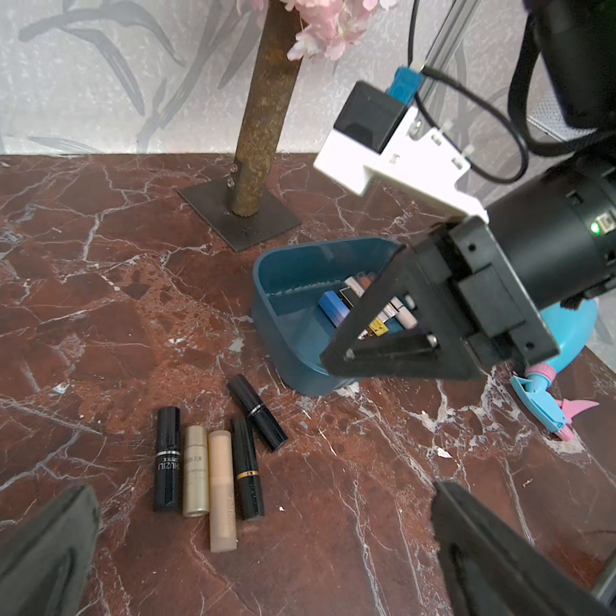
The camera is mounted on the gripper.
[request] how far from the pale gold tube at 197,452 are the gripper tips right now
(Unit: millimetres)
[reply] 212 mm
